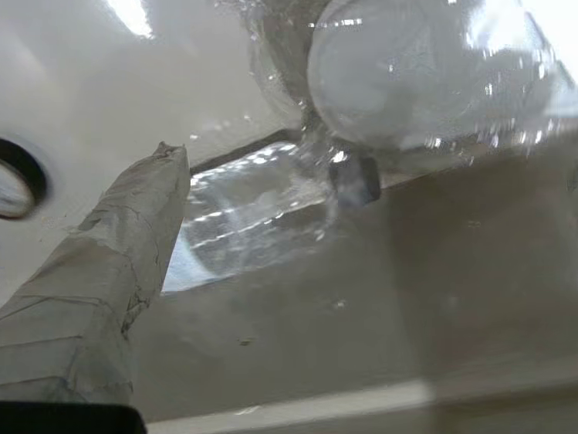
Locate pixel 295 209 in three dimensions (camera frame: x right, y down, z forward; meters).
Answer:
(0.004, -0.005, 0.299)

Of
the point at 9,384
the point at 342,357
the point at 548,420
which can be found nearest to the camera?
the point at 9,384

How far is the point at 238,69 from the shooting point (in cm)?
28.8

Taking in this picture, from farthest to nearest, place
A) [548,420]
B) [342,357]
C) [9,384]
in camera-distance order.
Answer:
1. [342,357]
2. [548,420]
3. [9,384]

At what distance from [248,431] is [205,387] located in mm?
44

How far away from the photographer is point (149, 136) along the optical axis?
33.3 centimetres

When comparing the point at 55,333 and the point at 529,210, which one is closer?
the point at 55,333

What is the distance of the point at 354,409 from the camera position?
220 mm

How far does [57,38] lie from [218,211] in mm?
138

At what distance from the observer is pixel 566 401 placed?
0.581 ft

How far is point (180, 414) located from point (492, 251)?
0.603ft

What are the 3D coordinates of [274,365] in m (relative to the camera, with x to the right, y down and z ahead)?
(-0.007, 0.077, 0.264)

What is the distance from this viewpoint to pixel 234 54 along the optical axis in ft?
0.928

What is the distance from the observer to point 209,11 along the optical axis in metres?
0.270

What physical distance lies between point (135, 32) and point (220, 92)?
5.7 centimetres

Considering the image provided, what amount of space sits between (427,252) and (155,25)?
7.78 inches

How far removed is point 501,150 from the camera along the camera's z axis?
10.03 inches

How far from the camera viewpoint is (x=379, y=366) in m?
0.232

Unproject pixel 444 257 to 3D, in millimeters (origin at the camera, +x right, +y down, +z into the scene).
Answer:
(85, 22, 262)

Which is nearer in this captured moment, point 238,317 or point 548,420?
point 548,420

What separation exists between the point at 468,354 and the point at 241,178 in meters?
0.156

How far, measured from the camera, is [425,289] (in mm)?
255

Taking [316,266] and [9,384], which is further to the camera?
[316,266]
